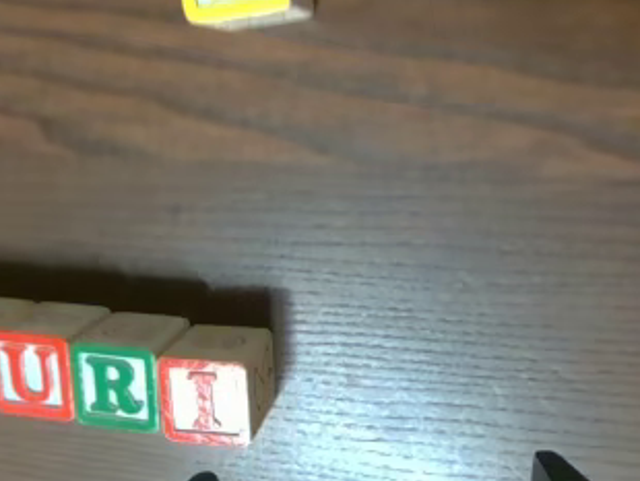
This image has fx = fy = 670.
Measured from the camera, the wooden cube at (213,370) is 21.0 cm away.
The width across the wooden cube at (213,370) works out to 3.7 cm.
